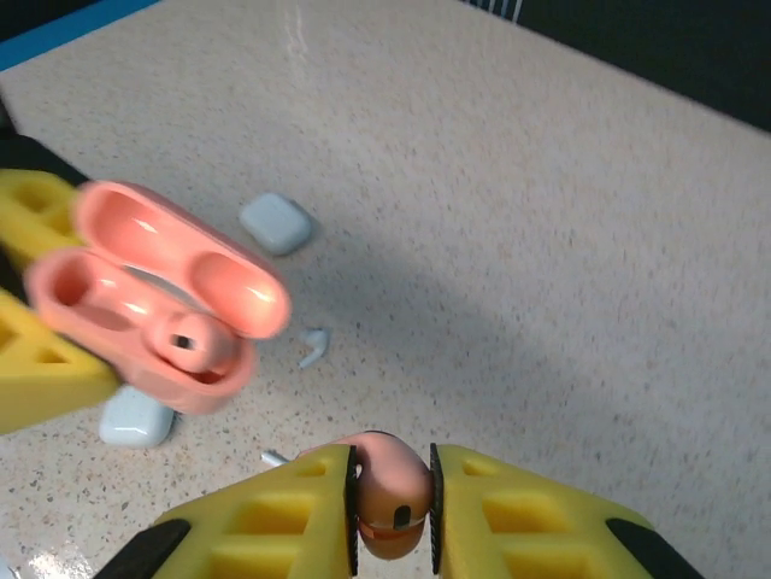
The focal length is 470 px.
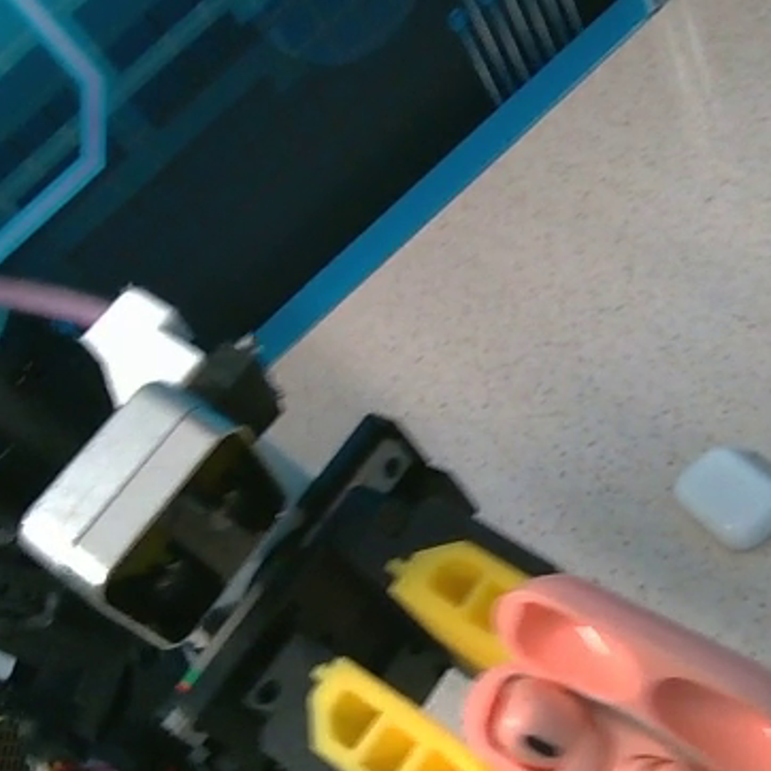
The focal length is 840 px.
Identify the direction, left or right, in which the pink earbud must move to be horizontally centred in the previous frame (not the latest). right
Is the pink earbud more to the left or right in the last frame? right
